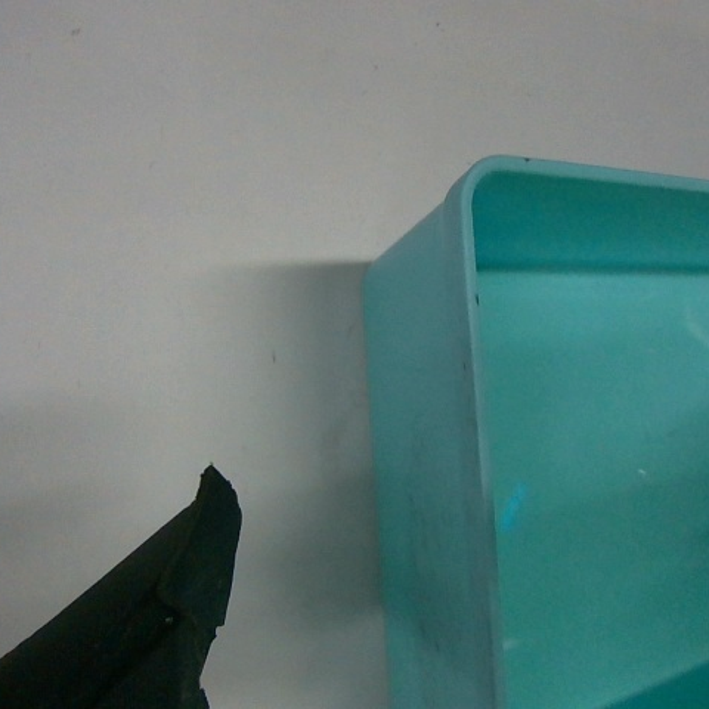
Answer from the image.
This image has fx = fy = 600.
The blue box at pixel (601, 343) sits 20.9 centimeters from the gripper's fingertips.
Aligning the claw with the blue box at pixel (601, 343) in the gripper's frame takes 7.1 centimeters to the right and 6.9 centimeters down.
